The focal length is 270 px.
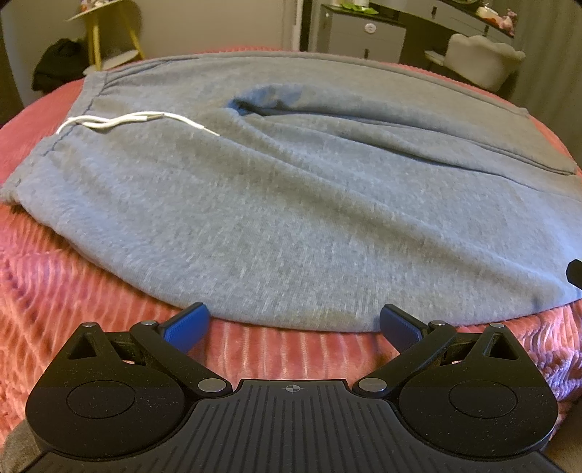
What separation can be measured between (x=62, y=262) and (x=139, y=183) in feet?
0.30

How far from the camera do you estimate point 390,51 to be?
3.740 feet

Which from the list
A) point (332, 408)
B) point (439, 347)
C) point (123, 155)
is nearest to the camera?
point (332, 408)

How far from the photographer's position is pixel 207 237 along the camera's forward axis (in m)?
0.17

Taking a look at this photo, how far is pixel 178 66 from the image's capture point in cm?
31.8

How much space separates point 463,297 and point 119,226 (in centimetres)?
24.8

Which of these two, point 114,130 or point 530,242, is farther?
point 114,130

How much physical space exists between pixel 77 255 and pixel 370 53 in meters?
1.54

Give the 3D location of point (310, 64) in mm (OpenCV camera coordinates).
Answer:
(24, -287, 364)

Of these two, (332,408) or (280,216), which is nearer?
(332,408)

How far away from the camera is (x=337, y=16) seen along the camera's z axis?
3.283 ft

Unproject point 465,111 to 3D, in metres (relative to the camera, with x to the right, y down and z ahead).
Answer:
(0.259, -0.204, 0.321)

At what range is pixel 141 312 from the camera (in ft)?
0.48

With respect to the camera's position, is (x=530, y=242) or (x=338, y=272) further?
(x=530, y=242)

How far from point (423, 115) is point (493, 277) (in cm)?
19.2

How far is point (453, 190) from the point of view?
0.23 m

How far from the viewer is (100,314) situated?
14.1 centimetres

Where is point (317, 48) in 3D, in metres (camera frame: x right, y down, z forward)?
(0.127, -1.121, 1.263)

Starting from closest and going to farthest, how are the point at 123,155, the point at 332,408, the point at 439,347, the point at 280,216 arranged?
the point at 332,408 → the point at 439,347 → the point at 280,216 → the point at 123,155

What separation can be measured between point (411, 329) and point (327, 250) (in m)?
0.08

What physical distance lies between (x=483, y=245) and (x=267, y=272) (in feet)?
0.58

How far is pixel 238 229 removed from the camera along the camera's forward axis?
0.579 feet

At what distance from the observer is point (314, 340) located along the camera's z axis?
146 mm
